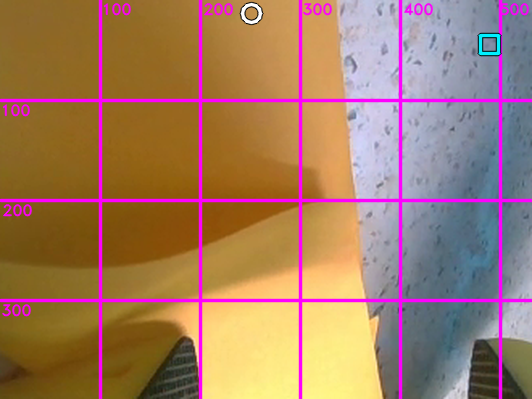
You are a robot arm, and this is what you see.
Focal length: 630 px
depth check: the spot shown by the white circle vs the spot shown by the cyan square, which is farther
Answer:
The spot shown by the cyan square is farther.
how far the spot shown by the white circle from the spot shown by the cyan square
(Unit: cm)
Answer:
9.4 cm or so.
